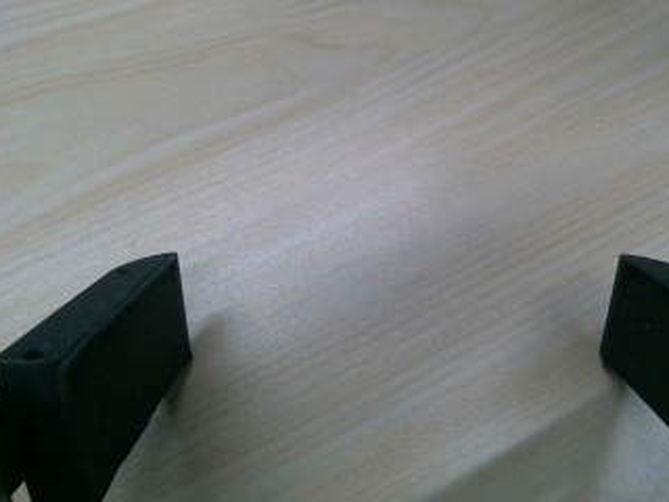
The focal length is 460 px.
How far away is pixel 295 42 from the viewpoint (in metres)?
0.17

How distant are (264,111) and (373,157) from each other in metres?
0.04

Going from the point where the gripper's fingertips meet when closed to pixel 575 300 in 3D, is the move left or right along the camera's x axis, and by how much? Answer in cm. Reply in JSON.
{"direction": "right", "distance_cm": 4.9}

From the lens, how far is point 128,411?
0.07 meters

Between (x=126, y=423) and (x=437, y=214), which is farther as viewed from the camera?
(x=437, y=214)

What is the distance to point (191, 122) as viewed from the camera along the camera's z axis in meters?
0.15

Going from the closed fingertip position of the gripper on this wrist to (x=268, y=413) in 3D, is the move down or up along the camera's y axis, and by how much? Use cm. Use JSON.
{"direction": "down", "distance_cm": 3.0}

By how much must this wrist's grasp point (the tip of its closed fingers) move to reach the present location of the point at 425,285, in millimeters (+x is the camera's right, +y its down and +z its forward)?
(10, 2, 8)

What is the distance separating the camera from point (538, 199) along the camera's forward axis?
132 millimetres

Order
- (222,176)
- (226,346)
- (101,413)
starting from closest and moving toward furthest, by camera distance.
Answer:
(101,413) < (226,346) < (222,176)

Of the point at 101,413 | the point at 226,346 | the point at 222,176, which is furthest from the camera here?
the point at 222,176

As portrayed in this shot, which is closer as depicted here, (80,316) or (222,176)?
(80,316)

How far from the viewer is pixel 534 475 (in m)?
0.10

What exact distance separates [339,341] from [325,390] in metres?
0.01

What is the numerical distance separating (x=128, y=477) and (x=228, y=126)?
10.4 cm

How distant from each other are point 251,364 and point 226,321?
0.045 ft

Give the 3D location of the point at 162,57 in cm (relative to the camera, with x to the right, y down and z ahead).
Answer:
(-6.3, -7.0, 16.7)

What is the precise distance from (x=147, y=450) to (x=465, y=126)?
0.13m

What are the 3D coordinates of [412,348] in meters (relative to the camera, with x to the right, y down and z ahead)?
(0.020, 0.024, 0.113)

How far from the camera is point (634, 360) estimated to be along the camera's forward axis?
8.2 centimetres

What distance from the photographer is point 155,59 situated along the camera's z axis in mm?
167

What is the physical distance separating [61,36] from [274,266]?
0.432 feet

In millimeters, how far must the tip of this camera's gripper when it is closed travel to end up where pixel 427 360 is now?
21

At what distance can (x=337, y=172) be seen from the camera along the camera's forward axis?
139 mm

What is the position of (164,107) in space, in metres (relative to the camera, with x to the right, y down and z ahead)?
(-0.057, -0.048, 0.155)

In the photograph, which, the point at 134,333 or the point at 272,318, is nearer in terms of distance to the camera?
the point at 134,333

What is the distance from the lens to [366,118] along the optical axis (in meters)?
0.15
